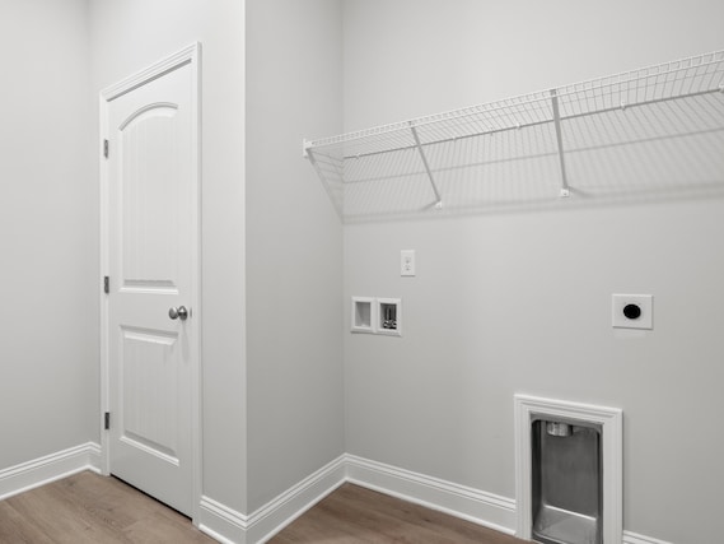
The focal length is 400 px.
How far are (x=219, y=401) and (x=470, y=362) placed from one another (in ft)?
3.52

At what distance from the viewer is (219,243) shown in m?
1.64

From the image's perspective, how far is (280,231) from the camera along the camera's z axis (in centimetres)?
174

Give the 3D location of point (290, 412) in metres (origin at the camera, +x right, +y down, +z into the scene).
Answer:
(-0.32, 0.62, 1.79)

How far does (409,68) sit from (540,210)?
912mm

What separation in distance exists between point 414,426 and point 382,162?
1.28m

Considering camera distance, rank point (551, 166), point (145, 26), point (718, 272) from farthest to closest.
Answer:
point (145, 26)
point (551, 166)
point (718, 272)

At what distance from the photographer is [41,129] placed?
2089 mm

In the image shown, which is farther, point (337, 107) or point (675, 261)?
point (337, 107)

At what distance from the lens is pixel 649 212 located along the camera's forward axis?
142cm

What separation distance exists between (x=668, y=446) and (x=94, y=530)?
2.25 m

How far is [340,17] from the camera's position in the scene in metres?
2.10

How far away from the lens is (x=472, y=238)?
68.8 inches

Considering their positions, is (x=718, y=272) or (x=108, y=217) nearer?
(x=718, y=272)

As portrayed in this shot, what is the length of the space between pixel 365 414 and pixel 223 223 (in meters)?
1.17

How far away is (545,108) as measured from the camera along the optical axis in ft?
5.17

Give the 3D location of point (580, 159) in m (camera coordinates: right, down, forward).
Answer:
(0.82, -0.42, 1.52)

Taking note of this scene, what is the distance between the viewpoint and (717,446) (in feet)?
4.37

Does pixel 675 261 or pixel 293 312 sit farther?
pixel 293 312

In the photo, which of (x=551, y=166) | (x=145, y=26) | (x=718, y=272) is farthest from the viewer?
(x=145, y=26)

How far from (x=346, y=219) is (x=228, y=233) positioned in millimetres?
686

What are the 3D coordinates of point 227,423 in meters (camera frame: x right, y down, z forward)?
(-0.55, 0.61, 1.63)

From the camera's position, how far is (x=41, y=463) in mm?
2071
